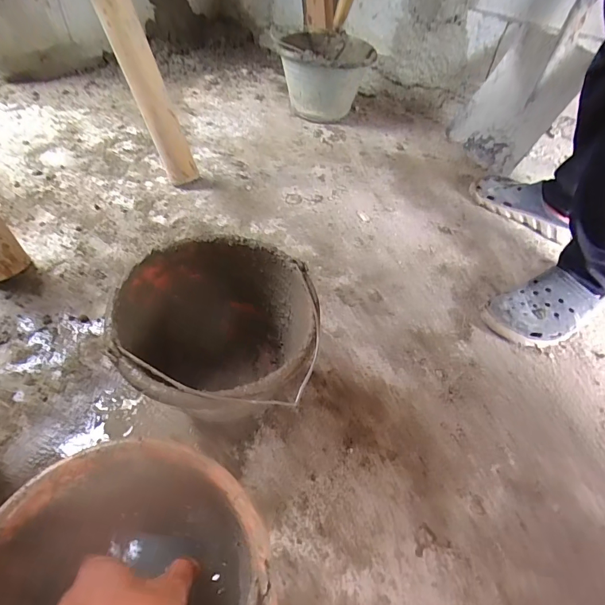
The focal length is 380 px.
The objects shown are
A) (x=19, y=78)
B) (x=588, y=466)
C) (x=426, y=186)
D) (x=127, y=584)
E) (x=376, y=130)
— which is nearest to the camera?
(x=127, y=584)

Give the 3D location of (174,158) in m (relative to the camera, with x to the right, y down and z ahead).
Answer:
(-0.275, -0.309, 0.818)

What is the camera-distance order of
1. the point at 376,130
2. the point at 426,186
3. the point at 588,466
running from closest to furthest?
1. the point at 588,466
2. the point at 426,186
3. the point at 376,130

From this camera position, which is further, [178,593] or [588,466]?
[588,466]

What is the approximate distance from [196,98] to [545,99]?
94.0 centimetres

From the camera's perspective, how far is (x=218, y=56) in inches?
52.16

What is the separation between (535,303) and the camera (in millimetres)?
616

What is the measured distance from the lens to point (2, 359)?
55.7 cm

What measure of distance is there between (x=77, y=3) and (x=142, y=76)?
691mm

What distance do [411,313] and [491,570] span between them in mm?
360

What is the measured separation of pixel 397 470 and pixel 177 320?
35.7cm

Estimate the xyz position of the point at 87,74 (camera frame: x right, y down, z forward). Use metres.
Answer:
(-0.693, -0.736, 1.232)

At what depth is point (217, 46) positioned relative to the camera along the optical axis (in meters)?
1.373

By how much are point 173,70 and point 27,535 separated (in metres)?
1.415

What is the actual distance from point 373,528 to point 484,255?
0.538m

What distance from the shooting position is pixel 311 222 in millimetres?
792

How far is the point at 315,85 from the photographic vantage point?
3.287 ft

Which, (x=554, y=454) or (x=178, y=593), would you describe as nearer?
(x=178, y=593)

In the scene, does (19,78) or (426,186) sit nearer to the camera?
(426,186)

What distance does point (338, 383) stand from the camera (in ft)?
1.849

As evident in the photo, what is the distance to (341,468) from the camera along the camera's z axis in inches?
19.24

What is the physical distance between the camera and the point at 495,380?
575mm

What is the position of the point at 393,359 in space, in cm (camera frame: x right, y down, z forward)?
(14.2, 8.8, 59.4)
